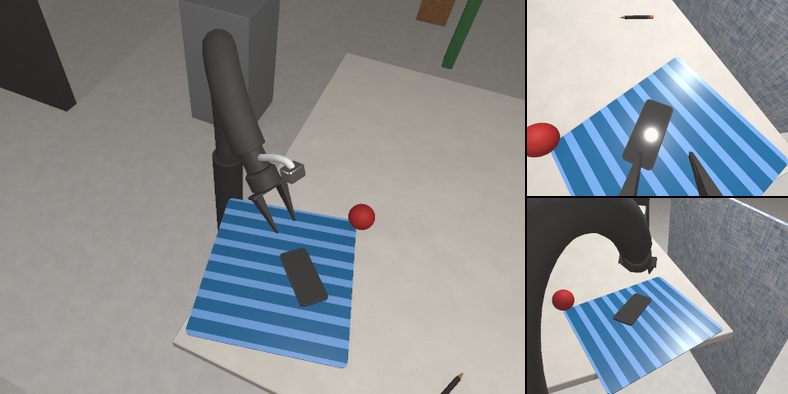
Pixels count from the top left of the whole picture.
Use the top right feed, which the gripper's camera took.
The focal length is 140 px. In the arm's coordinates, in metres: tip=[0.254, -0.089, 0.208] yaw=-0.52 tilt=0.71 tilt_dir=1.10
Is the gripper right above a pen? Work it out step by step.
Pen: at (637, 17)
Where the gripper would land if lowered straight down: (663, 154)
Gap right in the picture ≈ -0.078 m
Gap up in the picture ≈ 0.405 m
Picture right, in the arm's axes = (cos(yaw), sin(yaw)) = (cos(-0.52), sin(-0.52)) = (0.868, -0.497)
Picture up, in the arm's axes = (-sin(yaw), cos(yaw)) = (0.497, 0.868)
Move = gap right × picture right + gap up × picture up = -0.078 × (0.868, -0.497) + 0.405 × (0.497, 0.868) = (0.134, 0.390) m
Target = tip + move = (0.254, -0.089) + (0.134, 0.390) = (0.388, 0.301) m
Length of the move = √(0.134² + 0.390²) = 0.412 m
Lined up (within 0.02 m)? 0.412 ≥ 0.02, so no
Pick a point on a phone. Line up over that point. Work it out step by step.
Phone: at (648, 133)
Where the gripper would land if lowered straight down: (663, 154)
Gap right in the picture ≈ -0.033 m
Gap up in the picture ≈ 0.041 m
Picture right, in the arm's axes = (cos(yaw), sin(yaw)) = (cos(-0.52), sin(-0.52)) = (0.868, -0.497)
Picture up, in the arm's axes = (-sin(yaw), cos(yaw)) = (0.497, 0.868)
Move = gap right × picture right + gap up × picture up = -0.033 × (0.868, -0.497) + 0.041 × (0.497, 0.868) = (-0.008, 0.052) m
Target = tip + move = (0.254, -0.089) + (-0.008, 0.052) = (0.246, -0.037) m
Length of the move = √((-0.008)² + 0.052²) = 0.053 m
Lined up before moving (within 0.02 m)? 0.053 ≥ 0.02, so no
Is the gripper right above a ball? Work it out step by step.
Ball: at (541, 139)
Where the gripper would land if lowered straight down: (663, 154)
Gap right in the picture ≈ -0.226 m
Gap up in the picture ≈ 0.025 m
Picture right, in the arm's axes = (cos(yaw), sin(yaw)) = (cos(-0.52), sin(-0.52)) = (0.868, -0.497)
Picture up, in the arm's axes = (-sin(yaw), cos(yaw)) = (0.497, 0.868)
Move = gap right × picture right + gap up × picture up = -0.226 × (0.868, -0.497) + 0.025 × (0.497, 0.868) = (-0.184, 0.134) m
Target = tip + move = (0.254, -0.089) + (-0.184, 0.134) = (0.070, 0.045) m
Length of the move = √((-0.184)² + 0.134²) = 0.228 m
Lined up (within 0.02 m)? 0.228 ≥ 0.02, so no
